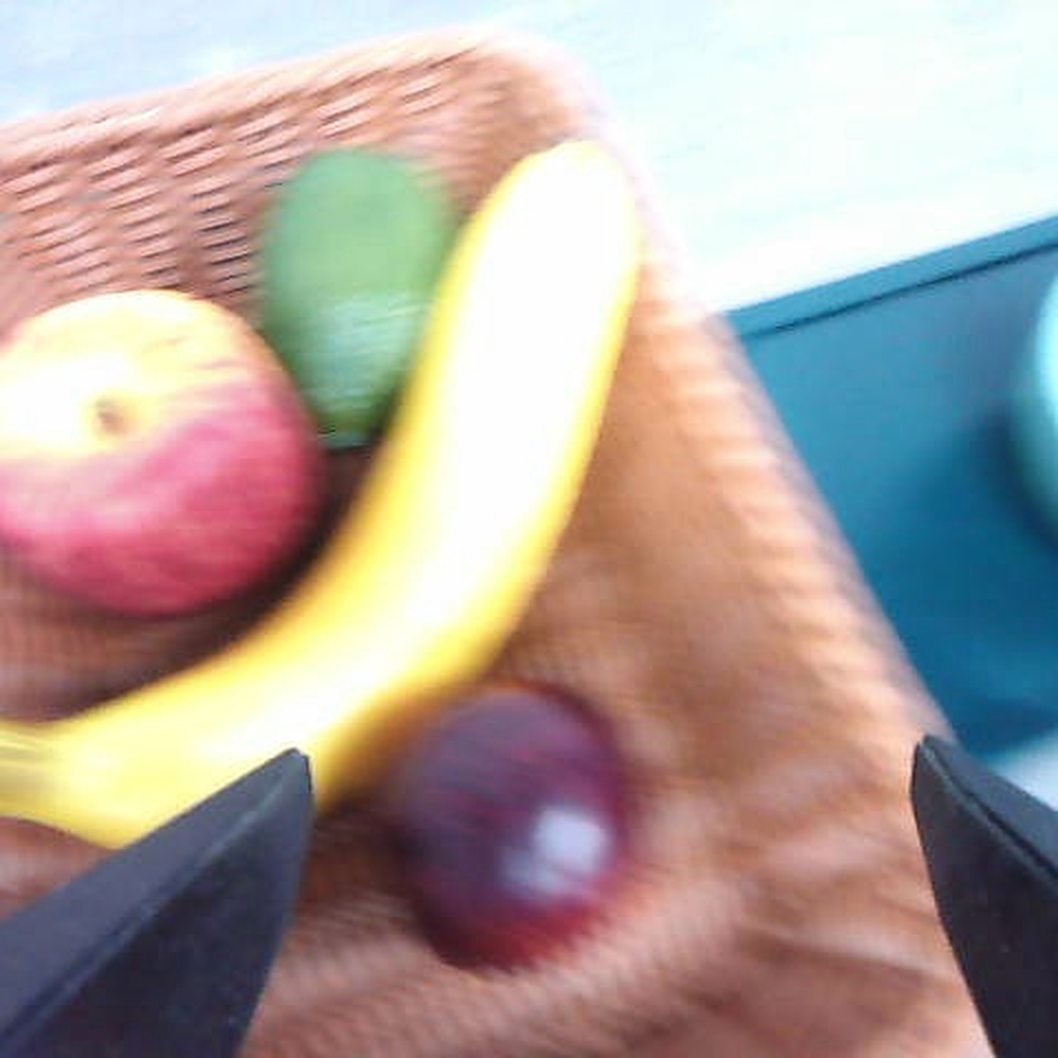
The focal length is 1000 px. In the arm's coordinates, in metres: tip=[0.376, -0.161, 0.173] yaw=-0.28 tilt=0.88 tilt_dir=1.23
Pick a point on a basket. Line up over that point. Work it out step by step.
Basket: pixel (776, 730)
Where the gripper would land: (591, 896)
Offset right in the image ≈ 0.043 m
Offset up in the image ≈ 0.041 m
Image right, in the arm's axes = (cos(yaw), sin(yaw)) = (cos(-0.28), sin(-0.28)) = (0.961, -0.276)
Image up, in the arm's axes = (-sin(yaw), cos(yaw)) = (0.276, 0.961)
Move = offset right * image right + offset up * image up = 0.043 * (0.961, -0.276) + 0.041 * (0.276, 0.961) = (0.053, 0.028) m
Target = tip + move = (0.376, -0.161) + (0.053, 0.028) = (0.429, -0.133) m
Length of the move = sqrt(0.053^2 + 0.028^2) = 0.060 m
Lined up to begin with (within 0.02 m)? 0.060 >= 0.02, so no
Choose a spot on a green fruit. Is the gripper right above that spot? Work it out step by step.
Green fruit: pixel (353, 285)
Where the gripper would land: (591, 896)
Offset right in the image ≈ -0.060 m
Offset up in the image ≈ 0.141 m
Image right, in the arm's axes = (cos(yaw), sin(yaw)) = (cos(-0.28), sin(-0.28)) = (0.961, -0.276)
Image up, in the arm's axes = (-sin(yaw), cos(yaw)) = (0.276, 0.961)
Move = offset right * image right + offset up * image up = -0.060 * (0.961, -0.276) + 0.141 * (0.276, 0.961) = (-0.019, 0.152) m
Target = tip + move = (0.376, -0.161) + (-0.019, 0.152) = (0.357, -0.009) m
Length of the move = sqrt((-0.019)^2 + 0.152^2) = 0.153 m
Lined up (within 0.02 m)? 0.153 >= 0.02, so no
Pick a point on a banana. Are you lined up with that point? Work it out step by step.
Banana: pixel (426, 532)
Where the gripper would land: (591, 896)
Offset right in the image ≈ -0.038 m
Offset up in the image ≈ 0.079 m
Image right, in the arm's axes = (cos(yaw), sin(yaw)) = (cos(-0.28), sin(-0.28)) = (0.961, -0.276)
Image up, in the arm's axes = (-sin(yaw), cos(yaw)) = (0.276, 0.961)
Move = offset right * image right + offset up * image up = -0.038 * (0.961, -0.276) + 0.079 * (0.276, 0.961) = (-0.015, 0.086) m
Target = tip + move = (0.376, -0.161) + (-0.015, 0.086) = (0.361, -0.075) m
Length of the move = sqrt((-0.015)^2 + 0.086^2) = 0.087 m
Lined up (within 0.02 m)? 0.087 >= 0.02, so no
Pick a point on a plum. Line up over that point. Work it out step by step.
Plum: pixel (514, 823)
Where the gripper would land: (591, 896)
Offset right in the image ≈ -0.015 m
Offset up in the image ≈ 0.011 m
Image right, in the arm's axes = (cos(yaw), sin(yaw)) = (cos(-0.28), sin(-0.28)) = (0.961, -0.276)
Image up, in the arm's axes = (-sin(yaw), cos(yaw)) = (0.276, 0.961)
Move = offset right * image right + offset up * image up = -0.015 * (0.961, -0.276) + 0.011 * (0.276, 0.961) = (-0.011, 0.015) m
Target = tip + move = (0.376, -0.161) + (-0.011, 0.015) = (0.365, -0.146) m
Length of the move = sqrt((-0.011)^2 + 0.015^2) = 0.019 m
Lined up to begin with (within 0.02 m)? 0.019 < 0.02, so yes
